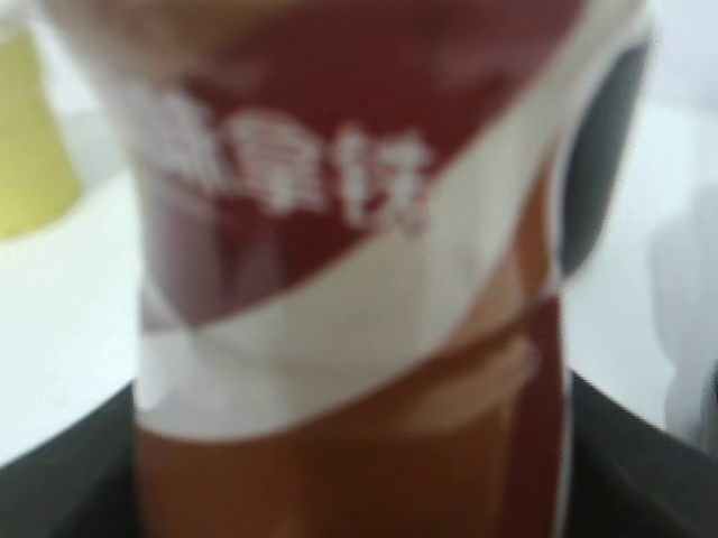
how far is it the spot at [33, 210] to the spot at [700, 179]
(A) 0.361 meters
(B) 0.231 meters
B
how far is it the spot at [686, 461] to the spot at [86, 311]
(A) 0.153 meters
(B) 0.250 meters
(C) 0.057 meters
(D) 0.094 meters
A
how far is it the spot at [12, 441] to the spot at [116, 470]
(A) 0.080 meters
(B) 0.042 meters
A
Range to the spot at [700, 179]?
(A) 0.194 meters
(B) 0.305 meters
A
From this vantage point, how far off is the spot at [686, 461]?
(A) 0.069 meters
(B) 0.119 meters
A
Give me the range from the camera to the spot at [33, 210].
(A) 0.191 meters
(B) 0.325 meters
A
What distance separates the spot at [652, 102] from the camera?
(A) 0.347 meters
(B) 0.240 meters
B
